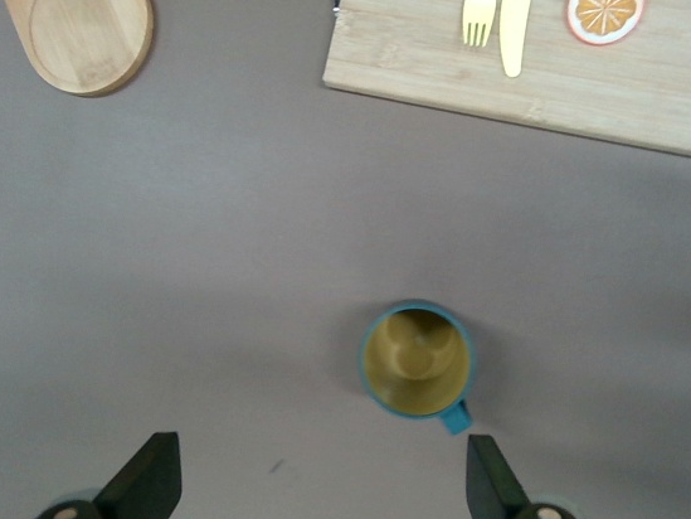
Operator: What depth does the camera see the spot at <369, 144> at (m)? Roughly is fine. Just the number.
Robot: 0.45
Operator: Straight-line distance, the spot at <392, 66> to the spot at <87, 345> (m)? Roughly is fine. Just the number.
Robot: 0.40
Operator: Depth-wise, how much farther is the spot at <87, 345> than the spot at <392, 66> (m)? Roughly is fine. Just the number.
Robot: 0.07
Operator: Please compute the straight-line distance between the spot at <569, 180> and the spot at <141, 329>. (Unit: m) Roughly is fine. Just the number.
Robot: 0.43
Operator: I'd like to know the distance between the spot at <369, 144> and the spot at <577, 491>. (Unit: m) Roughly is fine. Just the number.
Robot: 0.36
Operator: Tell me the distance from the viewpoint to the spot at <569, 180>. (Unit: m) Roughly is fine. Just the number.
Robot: 0.42
